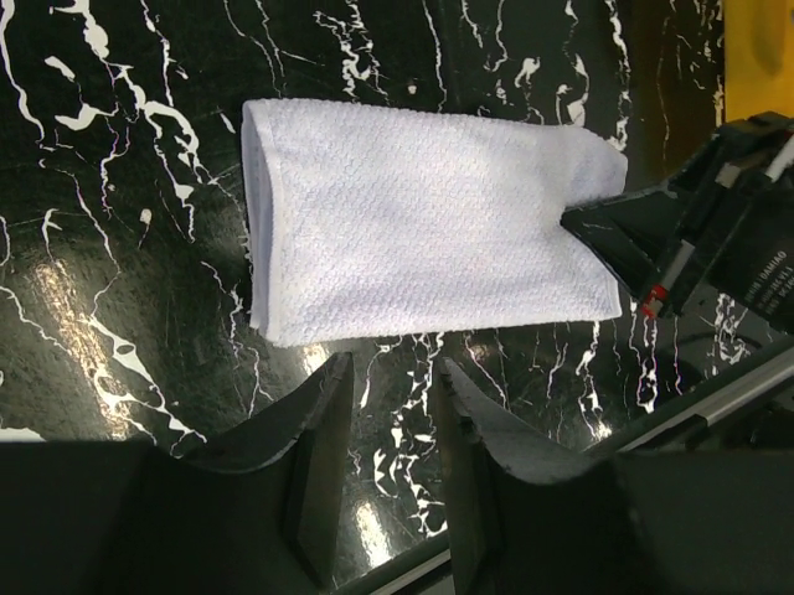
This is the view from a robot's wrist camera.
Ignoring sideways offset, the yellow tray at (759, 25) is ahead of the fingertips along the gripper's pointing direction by 28.0 centimetres.
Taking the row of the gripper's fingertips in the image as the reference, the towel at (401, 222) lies above it.
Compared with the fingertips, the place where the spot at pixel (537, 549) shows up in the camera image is lower.
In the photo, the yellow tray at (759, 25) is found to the right of the gripper.
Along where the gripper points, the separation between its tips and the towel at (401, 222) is 12.1 centimetres.
